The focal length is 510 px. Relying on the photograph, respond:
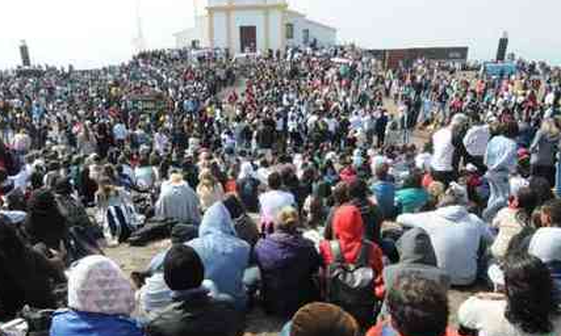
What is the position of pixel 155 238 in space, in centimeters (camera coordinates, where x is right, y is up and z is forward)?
(-172, -97, 689)

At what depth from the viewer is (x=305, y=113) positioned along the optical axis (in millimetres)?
21797

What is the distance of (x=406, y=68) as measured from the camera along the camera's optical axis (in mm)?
36210

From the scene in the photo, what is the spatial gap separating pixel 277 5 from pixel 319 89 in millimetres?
24163

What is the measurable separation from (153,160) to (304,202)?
10.9ft

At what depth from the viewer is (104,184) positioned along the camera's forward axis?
7.35m

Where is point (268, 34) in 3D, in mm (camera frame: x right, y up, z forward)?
(-1232, 12870, 50452)

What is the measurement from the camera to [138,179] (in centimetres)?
959

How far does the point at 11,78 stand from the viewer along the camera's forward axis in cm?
3459

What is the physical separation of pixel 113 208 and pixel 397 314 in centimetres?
556

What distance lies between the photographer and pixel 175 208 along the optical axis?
6.90 m

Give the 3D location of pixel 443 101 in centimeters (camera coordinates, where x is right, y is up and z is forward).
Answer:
(715, 290, 2353)

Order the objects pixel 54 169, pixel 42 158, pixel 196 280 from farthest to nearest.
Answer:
1. pixel 42 158
2. pixel 54 169
3. pixel 196 280

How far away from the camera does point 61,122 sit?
21064mm

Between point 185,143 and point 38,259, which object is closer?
point 38,259

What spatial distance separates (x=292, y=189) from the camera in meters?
8.71

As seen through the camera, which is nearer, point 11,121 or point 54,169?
point 54,169

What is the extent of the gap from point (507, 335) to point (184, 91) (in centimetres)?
2720

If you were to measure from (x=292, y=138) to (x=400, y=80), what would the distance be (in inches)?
492

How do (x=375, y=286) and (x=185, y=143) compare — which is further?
(x=185, y=143)

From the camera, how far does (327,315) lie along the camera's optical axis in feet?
7.48

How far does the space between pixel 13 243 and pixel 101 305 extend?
1.45m

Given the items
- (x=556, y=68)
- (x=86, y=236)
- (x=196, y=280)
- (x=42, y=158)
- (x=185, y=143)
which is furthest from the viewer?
(x=556, y=68)
